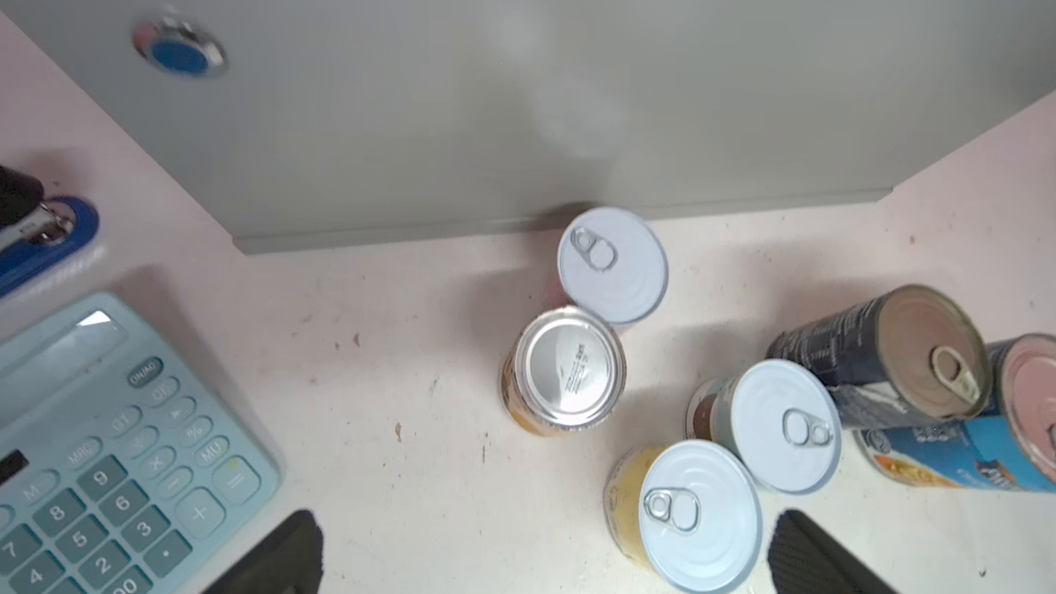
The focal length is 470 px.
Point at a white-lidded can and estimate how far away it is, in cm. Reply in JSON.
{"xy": [766, 414], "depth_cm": 28.7}
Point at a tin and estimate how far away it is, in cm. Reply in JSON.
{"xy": [562, 376], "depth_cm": 25.8}
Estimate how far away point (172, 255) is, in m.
0.307
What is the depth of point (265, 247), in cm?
31.3
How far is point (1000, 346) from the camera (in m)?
0.280
